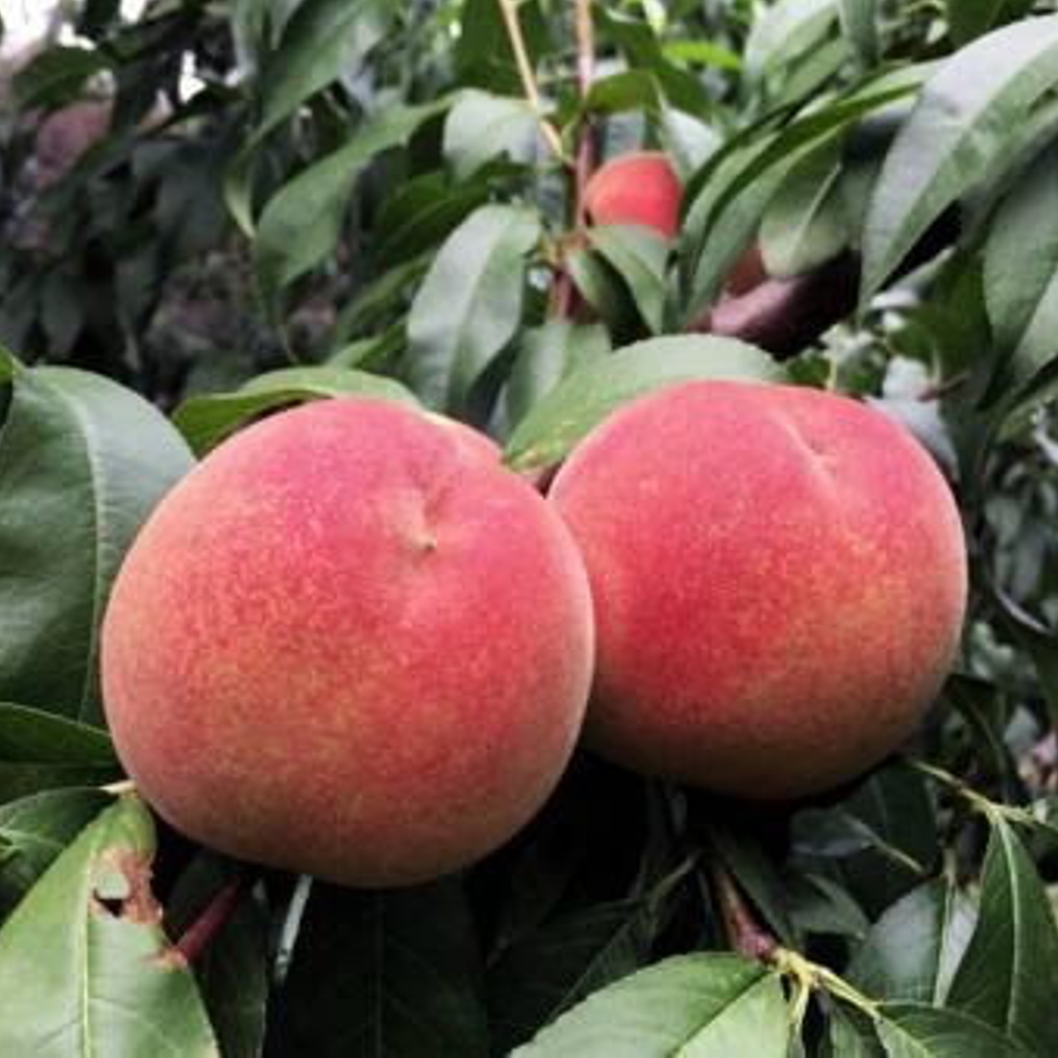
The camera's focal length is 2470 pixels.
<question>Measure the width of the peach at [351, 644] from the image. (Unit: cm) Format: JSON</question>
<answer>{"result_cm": 7.7}</answer>
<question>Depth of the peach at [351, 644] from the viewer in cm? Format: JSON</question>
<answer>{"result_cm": 38.2}</answer>
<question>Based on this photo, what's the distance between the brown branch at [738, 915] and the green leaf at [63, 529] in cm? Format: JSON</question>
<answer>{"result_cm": 13.5}</answer>
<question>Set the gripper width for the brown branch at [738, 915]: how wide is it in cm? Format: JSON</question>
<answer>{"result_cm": 0.5}</answer>
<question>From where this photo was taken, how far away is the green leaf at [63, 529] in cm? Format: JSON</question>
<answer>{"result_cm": 43.1}</answer>
